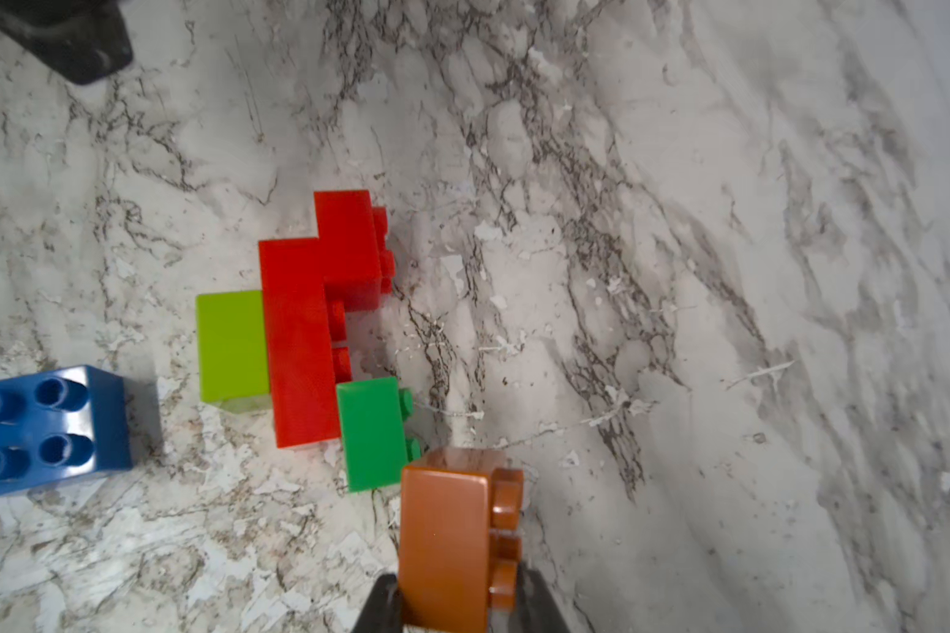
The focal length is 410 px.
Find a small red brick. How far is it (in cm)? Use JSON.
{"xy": [350, 247], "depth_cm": 13.8}
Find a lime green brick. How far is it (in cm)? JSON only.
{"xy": [231, 346], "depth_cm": 12.6}
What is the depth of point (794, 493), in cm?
19.3
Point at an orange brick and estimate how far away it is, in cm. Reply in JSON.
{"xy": [448, 540], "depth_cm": 8.1}
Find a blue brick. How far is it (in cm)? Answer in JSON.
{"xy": [47, 433], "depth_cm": 12.2}
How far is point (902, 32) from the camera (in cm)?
29.0
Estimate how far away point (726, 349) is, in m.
0.202
